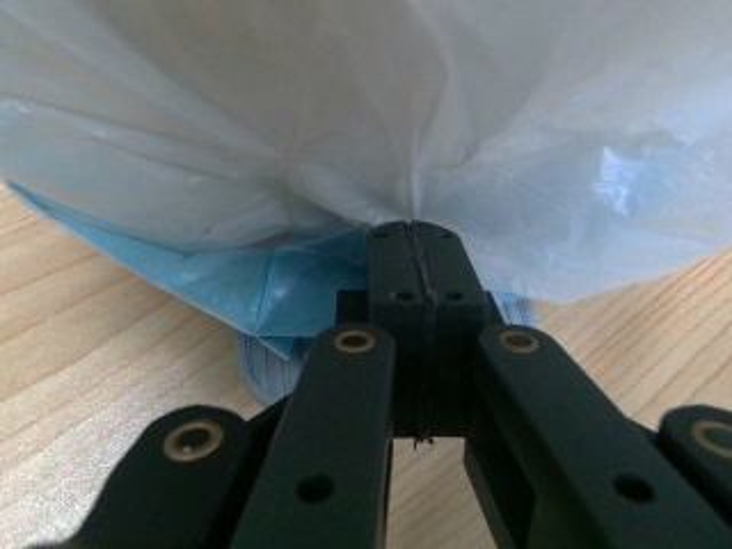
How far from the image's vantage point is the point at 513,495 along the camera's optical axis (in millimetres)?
67

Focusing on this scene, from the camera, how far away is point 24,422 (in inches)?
4.21

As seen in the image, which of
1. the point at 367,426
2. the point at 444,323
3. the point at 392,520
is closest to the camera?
the point at 367,426

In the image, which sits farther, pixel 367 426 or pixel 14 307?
pixel 14 307

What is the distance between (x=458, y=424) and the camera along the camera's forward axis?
0.279 feet

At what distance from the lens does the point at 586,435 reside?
0.180ft

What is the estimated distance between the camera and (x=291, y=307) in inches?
4.27

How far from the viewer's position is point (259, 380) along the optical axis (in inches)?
4.35

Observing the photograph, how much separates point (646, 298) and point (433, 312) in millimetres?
83

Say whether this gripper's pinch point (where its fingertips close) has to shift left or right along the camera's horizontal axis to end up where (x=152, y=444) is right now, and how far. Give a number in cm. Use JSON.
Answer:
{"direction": "left", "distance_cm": 3.7}

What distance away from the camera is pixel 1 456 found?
0.339 feet

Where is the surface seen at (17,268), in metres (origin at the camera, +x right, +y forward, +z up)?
(-0.087, 0.125, 0.001)

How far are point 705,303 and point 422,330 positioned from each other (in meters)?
0.10

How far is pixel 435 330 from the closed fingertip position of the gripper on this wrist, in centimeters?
3.1

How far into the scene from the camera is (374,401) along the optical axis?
0.06m

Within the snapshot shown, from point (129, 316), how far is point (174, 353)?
1.5 cm

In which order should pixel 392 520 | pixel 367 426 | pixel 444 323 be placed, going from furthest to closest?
1. pixel 392 520
2. pixel 444 323
3. pixel 367 426

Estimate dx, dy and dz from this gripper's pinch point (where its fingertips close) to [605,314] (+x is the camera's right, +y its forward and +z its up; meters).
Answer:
(0.051, 0.018, -0.009)

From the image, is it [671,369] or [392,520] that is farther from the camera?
[671,369]

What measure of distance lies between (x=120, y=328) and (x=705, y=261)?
158mm

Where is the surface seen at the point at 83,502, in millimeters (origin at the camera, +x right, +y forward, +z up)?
(-57, 100, -46)

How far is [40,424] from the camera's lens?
0.11 metres

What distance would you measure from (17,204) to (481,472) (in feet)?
0.44

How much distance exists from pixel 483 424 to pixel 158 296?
0.09 m

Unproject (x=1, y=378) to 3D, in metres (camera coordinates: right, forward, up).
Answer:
(-0.081, 0.111, -0.023)
